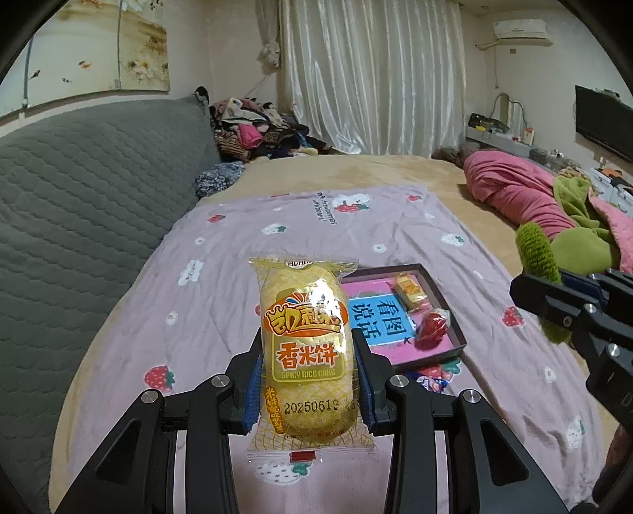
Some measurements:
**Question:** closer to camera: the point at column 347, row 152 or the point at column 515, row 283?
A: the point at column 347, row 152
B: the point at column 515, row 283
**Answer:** B

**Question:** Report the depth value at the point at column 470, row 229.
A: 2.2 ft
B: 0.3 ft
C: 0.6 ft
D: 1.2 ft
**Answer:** A

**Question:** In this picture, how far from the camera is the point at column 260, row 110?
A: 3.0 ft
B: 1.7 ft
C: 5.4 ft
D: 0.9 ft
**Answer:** C

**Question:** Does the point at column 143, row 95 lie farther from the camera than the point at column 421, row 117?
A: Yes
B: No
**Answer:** B

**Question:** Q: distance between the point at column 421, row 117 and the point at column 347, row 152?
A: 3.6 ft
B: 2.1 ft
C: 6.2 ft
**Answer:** A

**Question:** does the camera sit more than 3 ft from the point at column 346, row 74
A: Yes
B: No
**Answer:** A

